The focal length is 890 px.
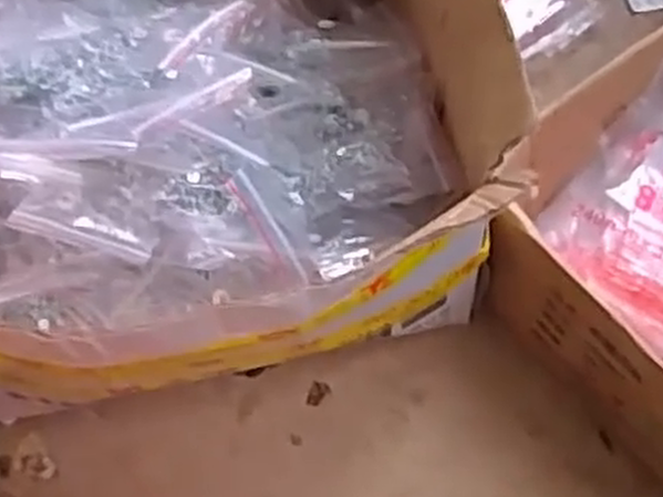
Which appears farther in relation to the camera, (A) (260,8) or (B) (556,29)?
(B) (556,29)

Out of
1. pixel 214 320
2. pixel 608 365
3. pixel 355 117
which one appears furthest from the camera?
pixel 355 117

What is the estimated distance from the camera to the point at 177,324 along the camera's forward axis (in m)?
0.373

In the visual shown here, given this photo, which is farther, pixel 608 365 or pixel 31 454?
pixel 31 454

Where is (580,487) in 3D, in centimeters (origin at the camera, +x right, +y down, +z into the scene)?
(16.0, 15.4, 55.3)

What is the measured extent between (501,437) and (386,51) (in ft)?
0.850

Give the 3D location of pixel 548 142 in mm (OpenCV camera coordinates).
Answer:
(148, -72, 595)

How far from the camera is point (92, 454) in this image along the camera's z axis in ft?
1.908

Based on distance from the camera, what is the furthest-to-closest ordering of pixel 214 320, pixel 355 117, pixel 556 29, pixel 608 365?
pixel 556 29, pixel 355 117, pixel 608 365, pixel 214 320

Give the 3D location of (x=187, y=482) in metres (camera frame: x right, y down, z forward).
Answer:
(-0.091, 0.150, 0.574)

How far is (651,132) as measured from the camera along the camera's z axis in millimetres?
606

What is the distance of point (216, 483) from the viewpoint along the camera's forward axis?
0.573 meters

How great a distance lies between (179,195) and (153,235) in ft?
0.087

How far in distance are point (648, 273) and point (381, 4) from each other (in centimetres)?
25.6

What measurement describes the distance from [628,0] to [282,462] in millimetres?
471

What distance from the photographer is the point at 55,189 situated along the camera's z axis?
48.4cm

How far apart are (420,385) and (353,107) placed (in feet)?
0.616

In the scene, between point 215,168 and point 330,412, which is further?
point 330,412

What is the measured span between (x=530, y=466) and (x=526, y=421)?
0.029 metres

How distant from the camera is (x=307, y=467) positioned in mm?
571

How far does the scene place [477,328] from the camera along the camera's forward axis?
597 millimetres

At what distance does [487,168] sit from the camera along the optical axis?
1.396 feet

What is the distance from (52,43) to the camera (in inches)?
20.44
